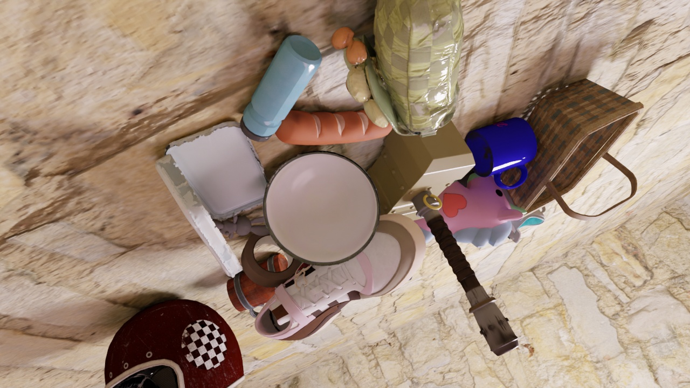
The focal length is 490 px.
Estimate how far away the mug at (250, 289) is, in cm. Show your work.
Opposite edges: (229, 299), (288, 264)
True size ≈ 13.0 cm
Size in pixels = √((288 - 229)² + (299 - 264)²) = 69 px
Distance from the camera = focal length · true size / size in pixels = 490 · 13.0 / 69 = 92.3 cm
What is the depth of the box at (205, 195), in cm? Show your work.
Opposite edges: (166, 149), (241, 270)
True size ≈ 17.1 cm
Size in pixels = √((241 - 166)² + (270 - 149)²) = 142 px
Distance from the camera = focal length · true size / size in pixels = 490 · 17.1 / 142 = 59.0 cm
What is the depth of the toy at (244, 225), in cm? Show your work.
Opposite edges: (217, 228), (265, 224)
True size ≈ 7.1 cm
Size in pixels = √((265 - 217)² + (228 - 224)²) = 48 px
Distance from the camera = focal length · true size / size in pixels = 490 · 7.1 / 48 = 72.5 cm
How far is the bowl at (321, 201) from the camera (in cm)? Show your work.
Opposite edges: (263, 208), (379, 208)
True size ≈ 15.7 cm
Size in pixels = 379 - 263 = 116 px
Distance from the camera = focal length · true size / size in pixels = 490 · 15.7 / 116 = 66.3 cm
